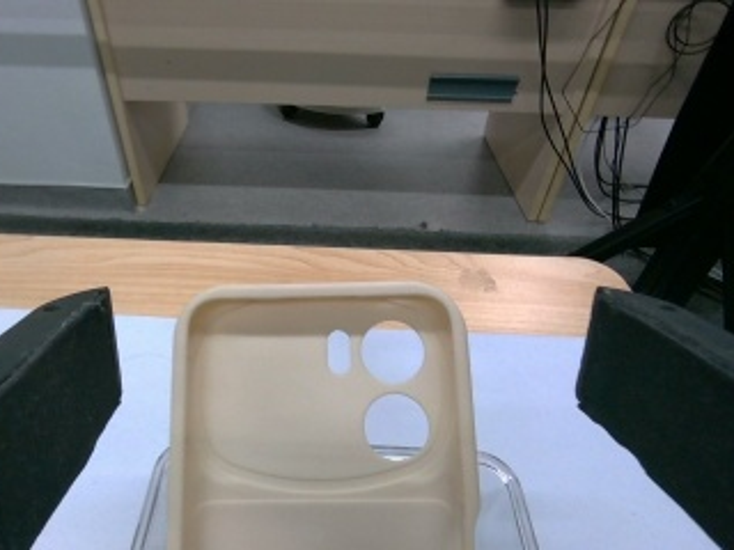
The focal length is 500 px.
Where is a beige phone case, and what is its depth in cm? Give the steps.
Position in the image: (324, 422)
Endpoints: (173, 415), (473, 415)
Span in the image = 473 - 173 = 300 px
Real span ≈ 8.1 cm
Distance = focal length × real span / span in the image = 500 × 8.1 / 300 = 13.5 cm
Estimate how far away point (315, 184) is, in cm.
160.4
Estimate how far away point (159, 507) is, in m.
0.200
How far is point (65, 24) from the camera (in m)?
1.159
